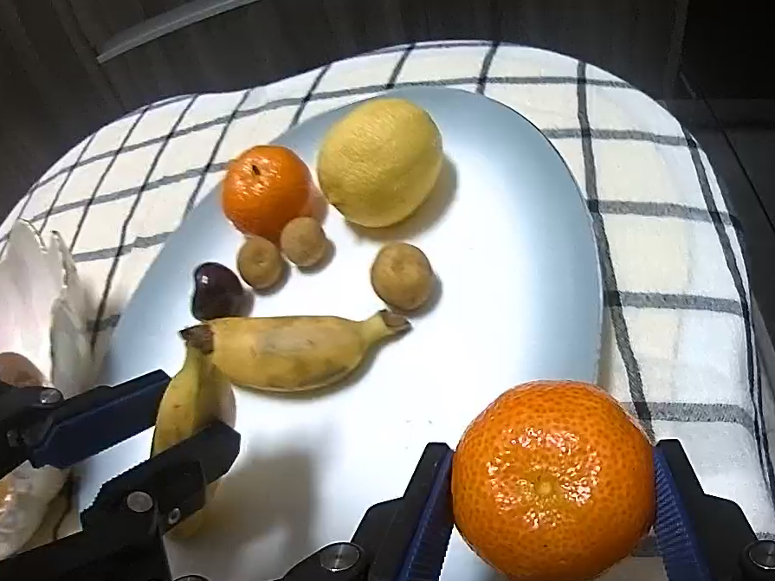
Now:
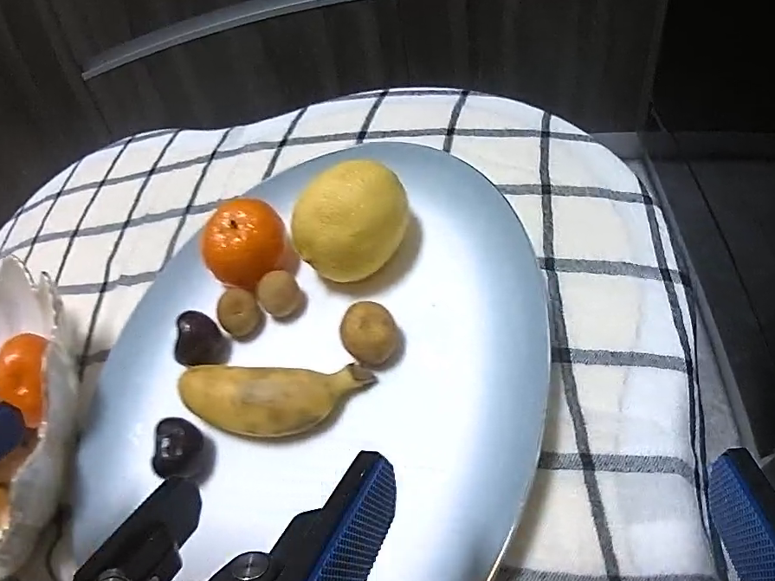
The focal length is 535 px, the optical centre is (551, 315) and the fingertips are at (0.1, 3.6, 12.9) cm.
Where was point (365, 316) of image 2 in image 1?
[398, 258]
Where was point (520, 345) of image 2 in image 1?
[567, 285]
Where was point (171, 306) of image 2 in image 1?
[188, 260]
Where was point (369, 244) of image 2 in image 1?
[401, 184]
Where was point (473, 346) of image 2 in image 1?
[515, 289]
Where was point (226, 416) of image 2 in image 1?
[245, 369]
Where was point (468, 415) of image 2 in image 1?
[511, 361]
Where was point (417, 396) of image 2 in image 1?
[456, 342]
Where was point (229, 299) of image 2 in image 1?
[251, 249]
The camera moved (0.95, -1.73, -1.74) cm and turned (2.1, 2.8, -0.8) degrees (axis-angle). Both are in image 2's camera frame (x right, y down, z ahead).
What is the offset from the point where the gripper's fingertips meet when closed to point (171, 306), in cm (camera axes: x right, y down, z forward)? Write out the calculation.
Match in image 1: (188, 260)
Lens distortion: too large to triangulate
Estimated depth ~ 23.5 cm
Right of the camera ~ -20.6 cm
Down from the camera ~ -0.5 cm
From the fingertips = (right, down, depth) - fingertips = (-20.6, -0.5, 23.5) - (0.1, 3.6, 12.9) = (-20.7, -4.1, 10.6) cm
Would the fingertips close on that exact spot? no
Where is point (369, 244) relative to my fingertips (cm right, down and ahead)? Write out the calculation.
Match in image 1: (401, 184)
Lens distortion: too large to triangulate
Estimated depth ~ 23.4 cm
Right of the camera ~ -8.4 cm
Down from the camera ~ -3.3 cm
From the fingertips = (right, down, depth) - fingertips = (-8.4, -3.3, 23.4) - (0.1, 3.6, 12.9) = (-8.5, -6.9, 10.5) cm
Would the fingertips close on that exact spot? no
